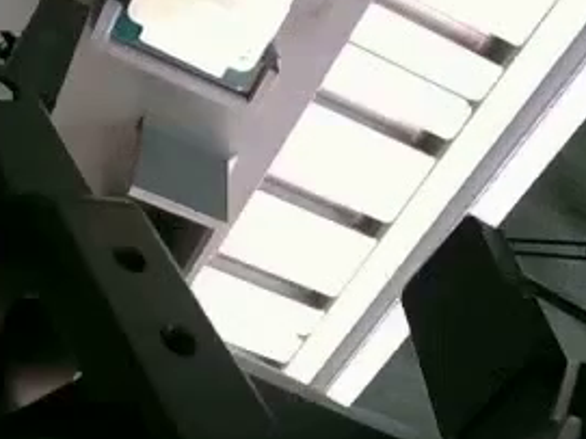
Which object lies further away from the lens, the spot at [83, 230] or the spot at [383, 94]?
the spot at [383, 94]
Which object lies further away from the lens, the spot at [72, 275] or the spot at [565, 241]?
the spot at [565, 241]
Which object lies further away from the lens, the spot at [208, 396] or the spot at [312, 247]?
the spot at [312, 247]
